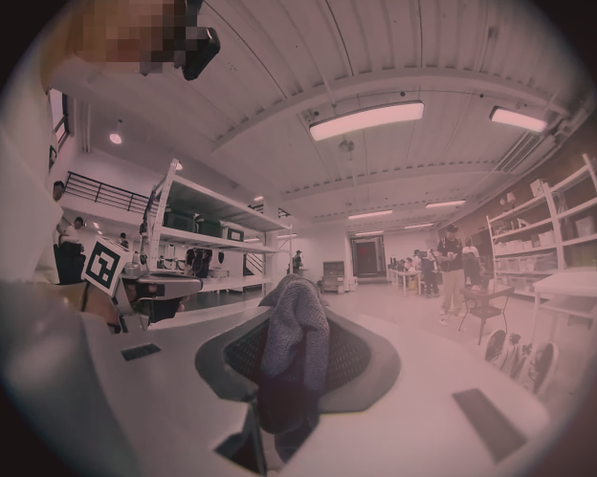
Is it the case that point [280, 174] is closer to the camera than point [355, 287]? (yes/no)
Yes.

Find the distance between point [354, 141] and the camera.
Approximately 6.0 ft.

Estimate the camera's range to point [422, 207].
Approximately 12.0 ft.

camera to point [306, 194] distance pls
Approximately 10.4 ft.

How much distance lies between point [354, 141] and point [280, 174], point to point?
Approximately 4.8 ft.

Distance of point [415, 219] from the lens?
Approximately 15.6 ft.

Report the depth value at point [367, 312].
Approximately 10.1 ft.

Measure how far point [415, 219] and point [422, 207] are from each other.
Approximately 4.4 ft.

